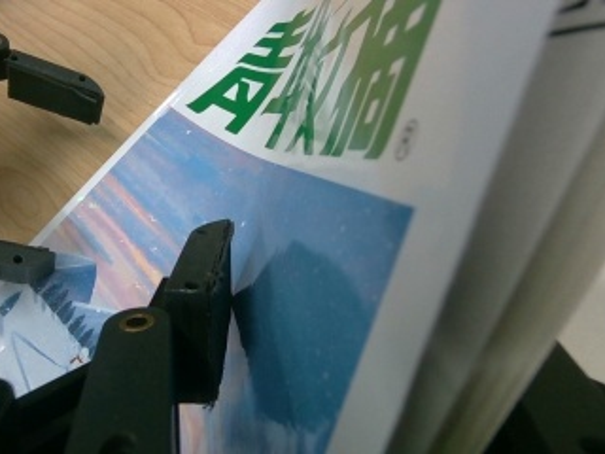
### What is the direct line distance between the spot at pixel x=114, y=333 and the spot at pixel x=17, y=161 in mm? Tell me briefly.
Estimated: 190 mm.

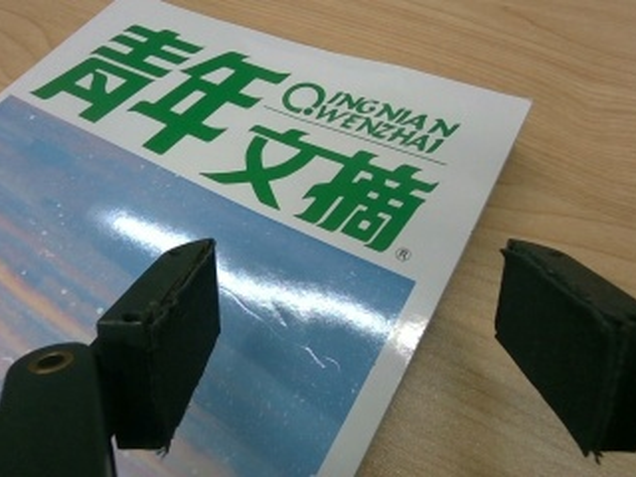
### What is the direct line distance between the spot at pixel x=346, y=267 and the spot at pixel x=287, y=215 in mm? Tell me briefly.
Estimated: 25 mm.

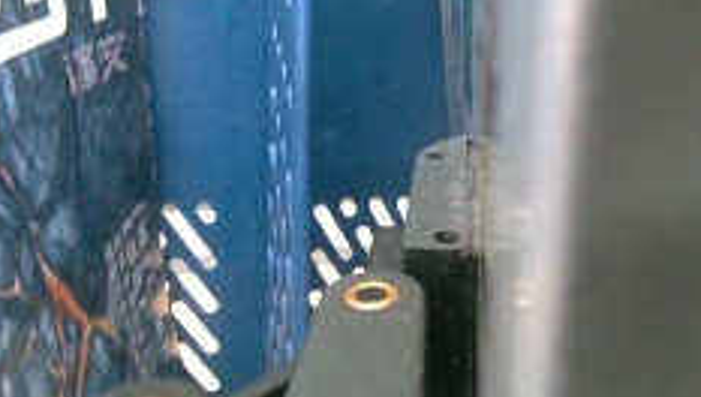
### What is the direct line distance between the spot at pixel x=82, y=31 and the spot at pixel x=395, y=302 in mm? Tell me briefly.
Estimated: 125 mm.

